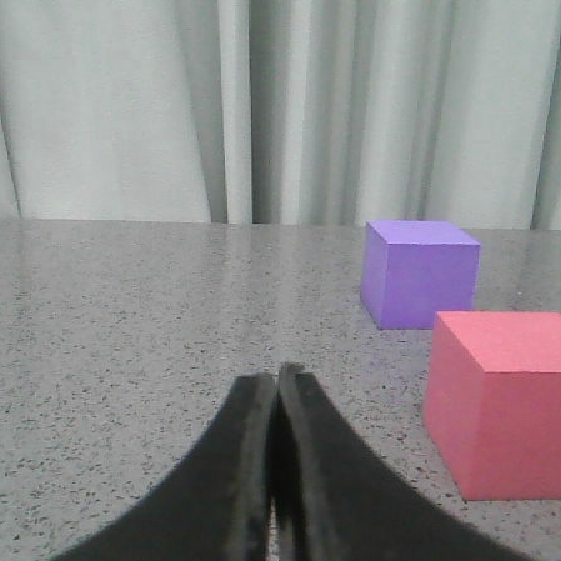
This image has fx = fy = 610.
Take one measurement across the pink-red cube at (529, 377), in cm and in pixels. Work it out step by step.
Real span ≈ 8.1 cm
Endpoints: (527, 497), (531, 312)
Apparent span = √((531 − 527)² + (497 − 312)²) = 185 px
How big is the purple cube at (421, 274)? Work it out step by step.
Real span ≈ 8.0 cm
Endpoints: (363, 273), (475, 276)
Apparent span = √((475 − 363)² + (276 − 273)²) = 112 px
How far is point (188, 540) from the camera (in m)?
0.063
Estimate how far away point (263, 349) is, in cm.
37.4
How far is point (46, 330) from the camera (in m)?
0.388
